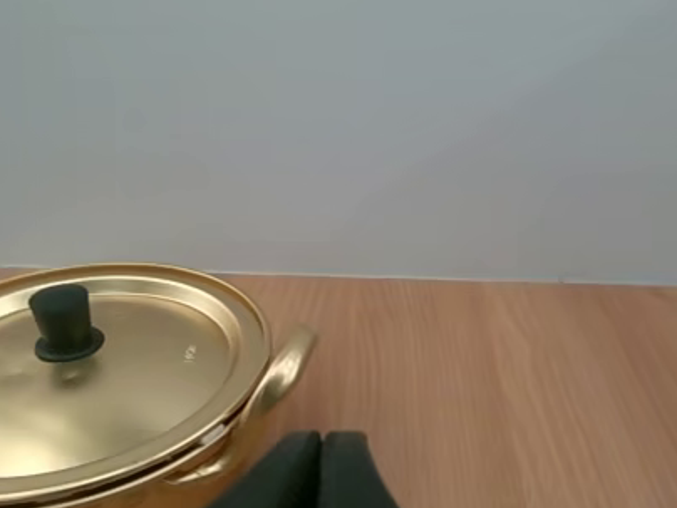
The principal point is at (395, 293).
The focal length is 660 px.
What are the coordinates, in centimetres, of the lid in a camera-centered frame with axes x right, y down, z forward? [-13.4, 3.5, 24.8]
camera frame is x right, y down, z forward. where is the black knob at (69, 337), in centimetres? [-13.1, 1.8, 26.1]
